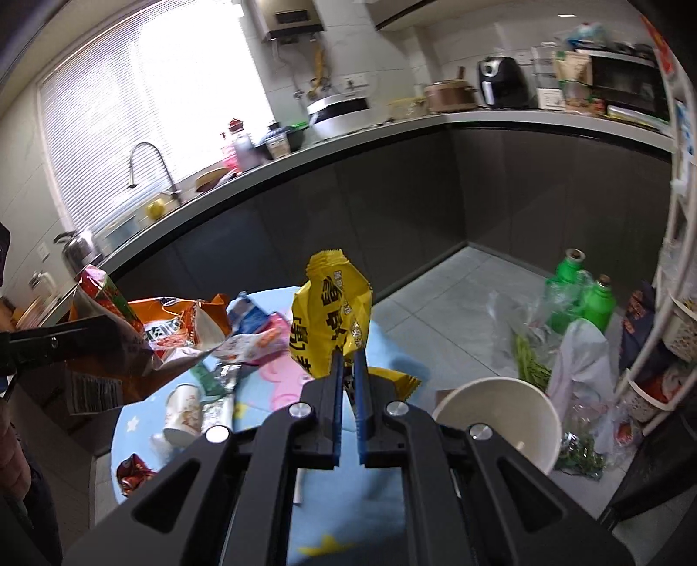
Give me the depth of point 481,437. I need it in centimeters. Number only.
6.3

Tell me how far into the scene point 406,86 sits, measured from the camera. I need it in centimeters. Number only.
147.2

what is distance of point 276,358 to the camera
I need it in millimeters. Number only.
396

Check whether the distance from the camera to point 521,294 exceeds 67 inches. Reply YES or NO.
NO

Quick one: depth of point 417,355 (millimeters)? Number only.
1019

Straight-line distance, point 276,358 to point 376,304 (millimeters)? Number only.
977

